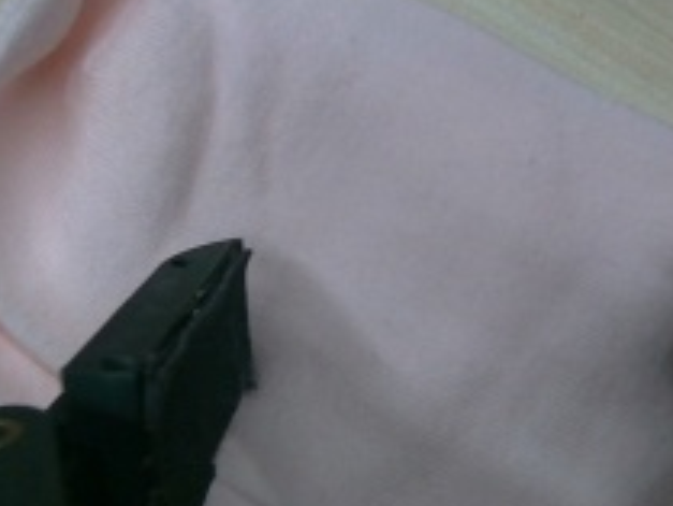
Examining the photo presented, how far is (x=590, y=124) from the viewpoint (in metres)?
0.11

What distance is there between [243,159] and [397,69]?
31mm

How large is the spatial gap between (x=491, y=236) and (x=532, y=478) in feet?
0.12

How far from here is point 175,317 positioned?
0.07m

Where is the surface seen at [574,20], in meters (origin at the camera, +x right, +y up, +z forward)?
(0.042, 0.041, 0.118)

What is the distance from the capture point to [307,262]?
0.374 feet

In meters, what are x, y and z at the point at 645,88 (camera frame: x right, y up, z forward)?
(0.053, 0.028, 0.114)

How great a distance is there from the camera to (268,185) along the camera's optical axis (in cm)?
11.8

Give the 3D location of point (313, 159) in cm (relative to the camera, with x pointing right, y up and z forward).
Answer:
(-0.3, 1.6, 11.8)

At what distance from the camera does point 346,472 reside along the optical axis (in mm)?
106

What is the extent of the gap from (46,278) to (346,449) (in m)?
0.06

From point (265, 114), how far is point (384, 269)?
0.03 metres

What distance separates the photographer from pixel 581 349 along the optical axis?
0.11 m

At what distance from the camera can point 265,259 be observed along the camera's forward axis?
11.5 centimetres

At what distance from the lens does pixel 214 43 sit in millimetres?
125

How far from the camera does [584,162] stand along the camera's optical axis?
113 mm

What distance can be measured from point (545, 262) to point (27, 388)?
0.08 meters

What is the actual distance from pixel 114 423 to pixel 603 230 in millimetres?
80

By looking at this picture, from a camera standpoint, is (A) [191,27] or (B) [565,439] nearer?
(B) [565,439]
